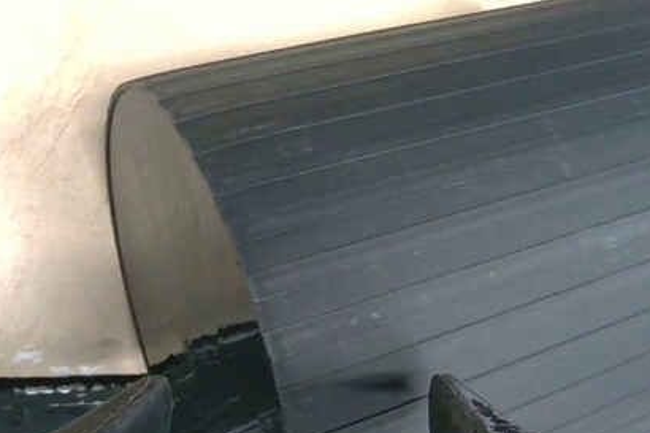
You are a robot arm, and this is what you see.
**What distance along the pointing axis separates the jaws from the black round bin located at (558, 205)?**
2 inches

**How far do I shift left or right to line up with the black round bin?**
3 inches to the right

